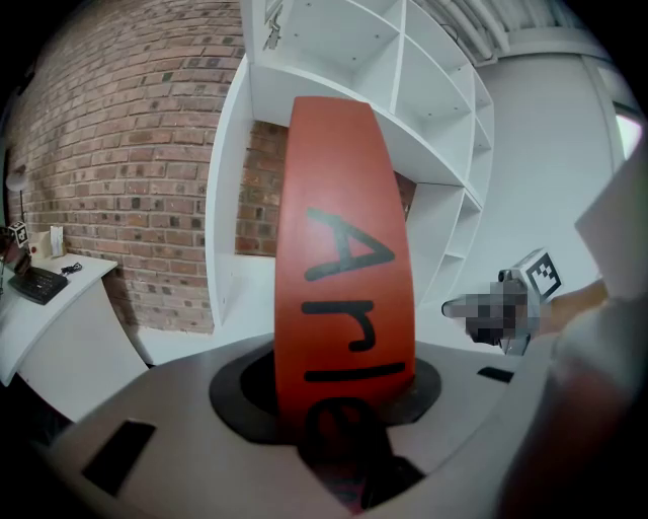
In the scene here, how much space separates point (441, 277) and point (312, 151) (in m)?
0.879

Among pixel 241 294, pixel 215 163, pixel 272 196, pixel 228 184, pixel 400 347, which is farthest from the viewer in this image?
pixel 272 196

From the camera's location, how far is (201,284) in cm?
53.6

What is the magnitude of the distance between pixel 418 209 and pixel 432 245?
177mm

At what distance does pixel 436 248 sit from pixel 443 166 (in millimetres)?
299

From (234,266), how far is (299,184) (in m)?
0.494

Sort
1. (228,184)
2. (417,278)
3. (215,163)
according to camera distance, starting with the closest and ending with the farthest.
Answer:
(215,163) → (228,184) → (417,278)

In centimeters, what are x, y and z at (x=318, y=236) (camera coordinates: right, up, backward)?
(-0.2, 0.9, -6.1)

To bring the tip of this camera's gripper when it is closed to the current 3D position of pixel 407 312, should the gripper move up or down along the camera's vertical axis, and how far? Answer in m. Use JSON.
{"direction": "up", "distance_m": 0.031}

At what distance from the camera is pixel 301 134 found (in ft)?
0.231

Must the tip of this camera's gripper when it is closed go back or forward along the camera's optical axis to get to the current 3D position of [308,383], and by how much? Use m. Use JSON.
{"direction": "back", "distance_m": 0.059}

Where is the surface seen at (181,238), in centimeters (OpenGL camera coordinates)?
(-51.3, 7.3, -44.0)

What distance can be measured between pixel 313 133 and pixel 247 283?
1.606ft

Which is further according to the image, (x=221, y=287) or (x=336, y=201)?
(x=221, y=287)

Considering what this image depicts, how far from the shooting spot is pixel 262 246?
0.560 m

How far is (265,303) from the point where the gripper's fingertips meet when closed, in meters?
0.358

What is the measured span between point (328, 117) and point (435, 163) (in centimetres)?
47.1

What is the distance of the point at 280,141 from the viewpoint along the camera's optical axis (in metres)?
0.429

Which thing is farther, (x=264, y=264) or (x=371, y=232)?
(x=264, y=264)

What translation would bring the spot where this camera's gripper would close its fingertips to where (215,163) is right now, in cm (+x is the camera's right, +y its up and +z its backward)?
(-16.7, 19.4, -6.8)

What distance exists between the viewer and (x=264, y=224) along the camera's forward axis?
53.0 cm

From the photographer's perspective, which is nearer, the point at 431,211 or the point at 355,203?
the point at 355,203

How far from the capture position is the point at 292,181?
6.4 centimetres

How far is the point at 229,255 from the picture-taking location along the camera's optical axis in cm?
37.6

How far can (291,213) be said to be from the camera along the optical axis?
6.2cm

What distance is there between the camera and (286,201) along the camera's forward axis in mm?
63

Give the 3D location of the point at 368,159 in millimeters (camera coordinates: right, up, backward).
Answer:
(23, 50, -67)
